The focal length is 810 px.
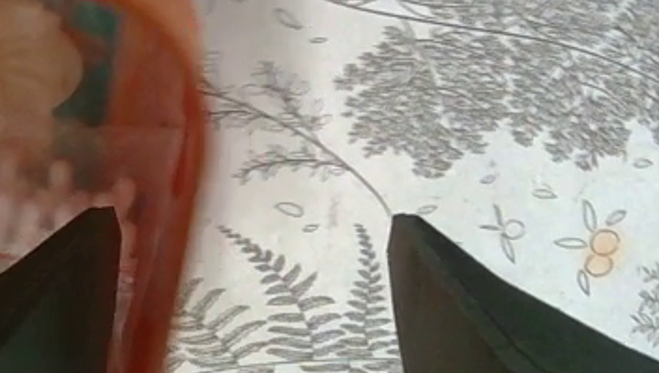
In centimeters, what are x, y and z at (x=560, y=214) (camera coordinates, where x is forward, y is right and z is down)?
(26.7, 7.4, 0.8)

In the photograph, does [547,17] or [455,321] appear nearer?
[455,321]

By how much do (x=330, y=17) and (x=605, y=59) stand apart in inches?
3.41

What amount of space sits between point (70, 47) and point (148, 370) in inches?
4.69

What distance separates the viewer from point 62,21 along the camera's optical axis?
0.704ft

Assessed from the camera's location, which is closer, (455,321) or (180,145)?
(455,321)

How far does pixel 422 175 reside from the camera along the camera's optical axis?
10.10 inches

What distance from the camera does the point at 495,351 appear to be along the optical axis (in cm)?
8.6

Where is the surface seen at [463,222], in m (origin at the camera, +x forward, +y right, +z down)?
(0.264, 0.042, 0.011)

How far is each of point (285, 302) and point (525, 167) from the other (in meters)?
0.088

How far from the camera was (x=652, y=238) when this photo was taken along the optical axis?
274mm

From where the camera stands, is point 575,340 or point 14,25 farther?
point 14,25

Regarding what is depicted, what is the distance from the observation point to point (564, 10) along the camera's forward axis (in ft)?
0.807

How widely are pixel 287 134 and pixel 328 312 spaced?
0.203 ft

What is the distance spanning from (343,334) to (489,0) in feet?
0.382

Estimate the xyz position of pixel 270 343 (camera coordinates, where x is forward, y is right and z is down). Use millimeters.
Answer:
(268, -20, 51)

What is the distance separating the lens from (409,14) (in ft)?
0.787

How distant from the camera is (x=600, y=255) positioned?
0.273m

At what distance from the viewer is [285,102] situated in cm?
24.3

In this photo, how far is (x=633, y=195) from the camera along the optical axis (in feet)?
0.881

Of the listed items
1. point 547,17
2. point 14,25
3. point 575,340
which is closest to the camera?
point 575,340

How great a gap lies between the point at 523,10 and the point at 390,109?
0.050 metres

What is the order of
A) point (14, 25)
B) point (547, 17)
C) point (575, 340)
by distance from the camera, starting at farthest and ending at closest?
point (547, 17)
point (14, 25)
point (575, 340)
